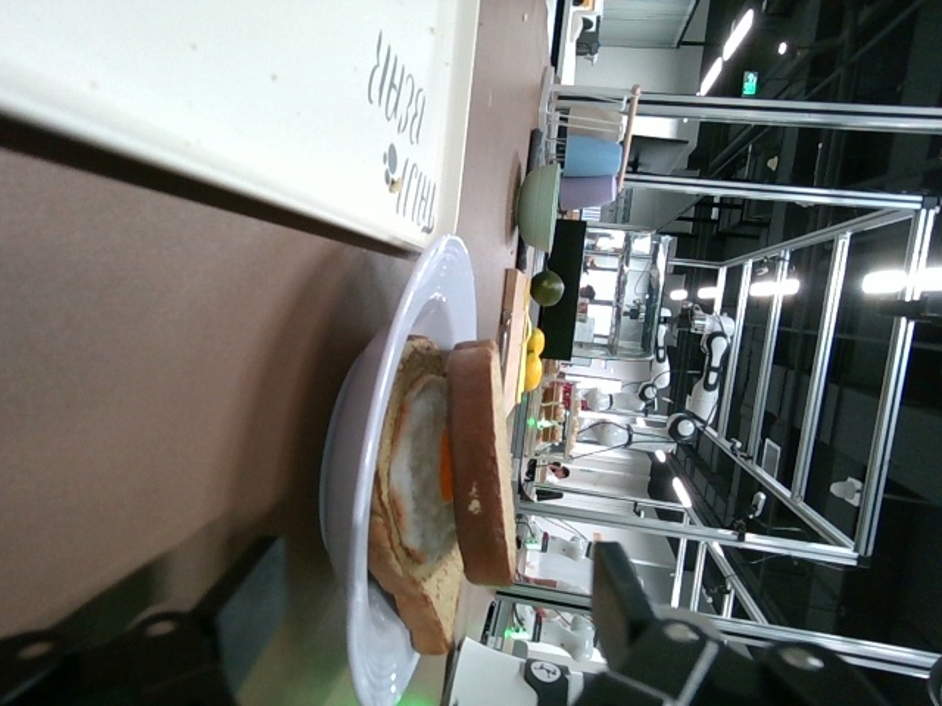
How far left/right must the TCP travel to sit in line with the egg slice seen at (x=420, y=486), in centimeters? 1.4 centimeters left
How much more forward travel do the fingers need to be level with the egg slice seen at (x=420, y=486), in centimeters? 8.8 centimeters
